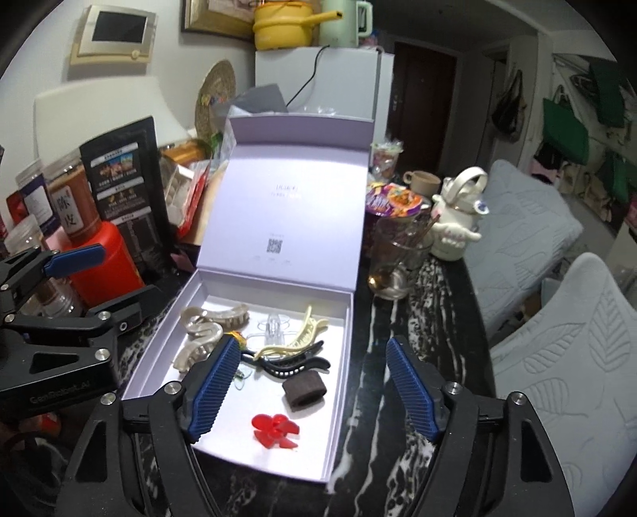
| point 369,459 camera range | 20.1 cm. |
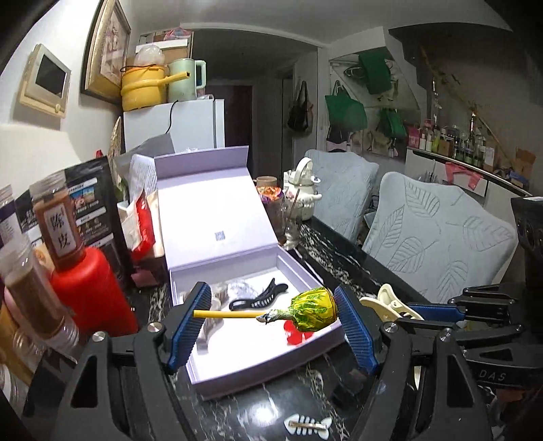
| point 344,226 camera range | 79.3 cm. |
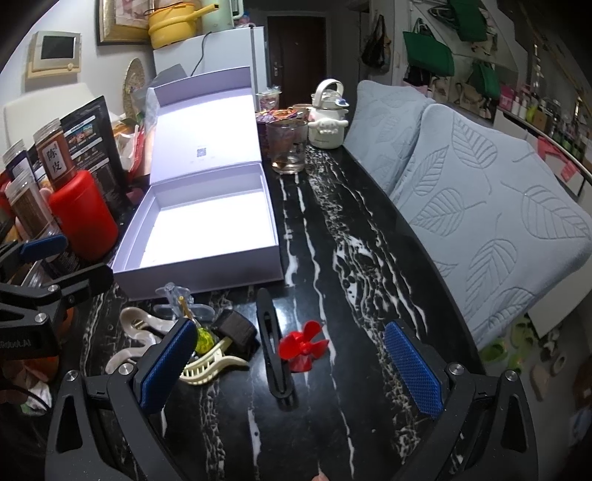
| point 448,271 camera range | 35.0 cm. |
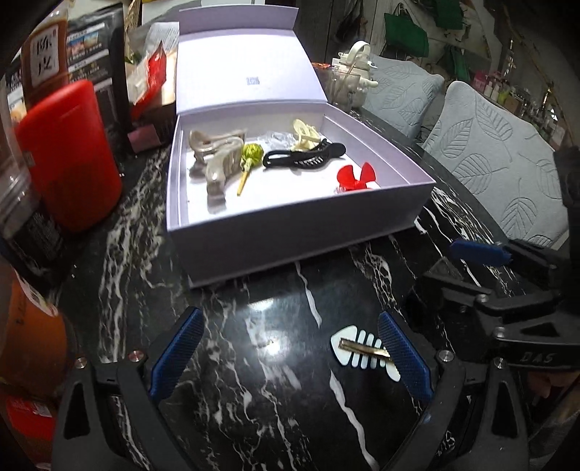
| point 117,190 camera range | 19.3 cm. |
